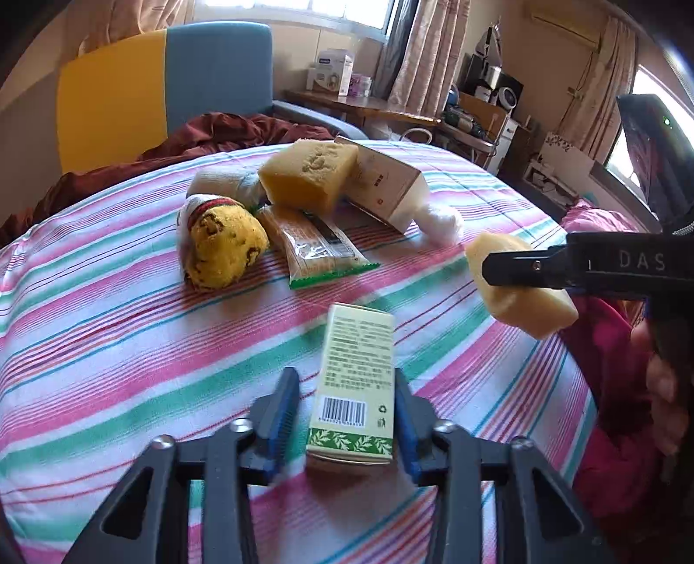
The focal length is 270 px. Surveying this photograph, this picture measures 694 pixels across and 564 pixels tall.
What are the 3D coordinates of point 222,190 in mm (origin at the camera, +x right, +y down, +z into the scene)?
(-100, -76, 193)

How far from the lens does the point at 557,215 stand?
1827 mm

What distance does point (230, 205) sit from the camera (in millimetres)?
149

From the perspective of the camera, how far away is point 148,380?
0.334 ft

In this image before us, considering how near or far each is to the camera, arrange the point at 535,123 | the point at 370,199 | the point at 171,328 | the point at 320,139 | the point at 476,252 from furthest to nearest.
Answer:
1. the point at 535,123
2. the point at 320,139
3. the point at 370,199
4. the point at 476,252
5. the point at 171,328

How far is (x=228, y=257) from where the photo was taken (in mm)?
140

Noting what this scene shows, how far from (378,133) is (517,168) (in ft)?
6.14

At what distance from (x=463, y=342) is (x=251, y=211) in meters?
0.19

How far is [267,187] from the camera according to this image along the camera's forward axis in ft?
0.63

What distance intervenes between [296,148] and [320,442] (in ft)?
0.68

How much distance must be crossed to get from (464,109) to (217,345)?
2.21 metres

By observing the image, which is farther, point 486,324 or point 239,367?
point 486,324

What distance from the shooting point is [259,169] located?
0.607ft

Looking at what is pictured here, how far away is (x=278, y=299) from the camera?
0.16 meters

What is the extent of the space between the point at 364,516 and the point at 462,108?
2239 mm

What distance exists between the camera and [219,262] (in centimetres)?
13.6

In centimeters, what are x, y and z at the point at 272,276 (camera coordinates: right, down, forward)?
(-4.9, -0.4, 17.4)

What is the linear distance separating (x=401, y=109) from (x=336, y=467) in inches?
51.92

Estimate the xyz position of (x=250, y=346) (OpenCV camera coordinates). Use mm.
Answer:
(-50, 34, 132)

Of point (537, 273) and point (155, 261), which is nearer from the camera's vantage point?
point (537, 273)

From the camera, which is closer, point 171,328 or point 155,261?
point 171,328

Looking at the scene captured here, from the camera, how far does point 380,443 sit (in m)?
0.08

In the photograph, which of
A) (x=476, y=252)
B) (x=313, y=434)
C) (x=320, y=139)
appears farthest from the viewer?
(x=320, y=139)
